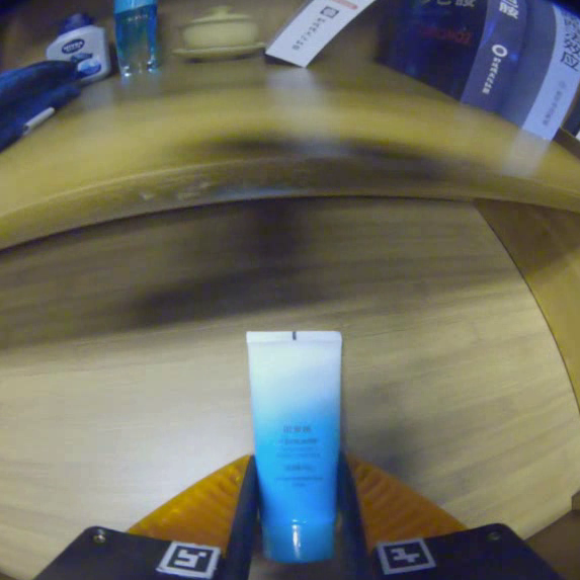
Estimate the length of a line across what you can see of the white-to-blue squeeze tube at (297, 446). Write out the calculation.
Actual span ≈ 3.6 cm
Edges: (254, 447), (341, 446)
Span in pixels = sqrt((341 - 254)^2 + (447 - 446)^2) = 87 px
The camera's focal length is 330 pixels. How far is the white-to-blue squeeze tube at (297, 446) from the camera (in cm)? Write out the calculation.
Depth = focal length * actual span / span in pixels = 330 * 3.6 / 87 = 13.7 cm
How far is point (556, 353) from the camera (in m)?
0.200
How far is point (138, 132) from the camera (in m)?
0.093
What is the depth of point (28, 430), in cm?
14.7
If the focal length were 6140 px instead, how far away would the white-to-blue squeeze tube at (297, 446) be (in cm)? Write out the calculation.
Depth = focal length * actual span / span in pixels = 6140 * 3.6 / 87 = 254.1 cm
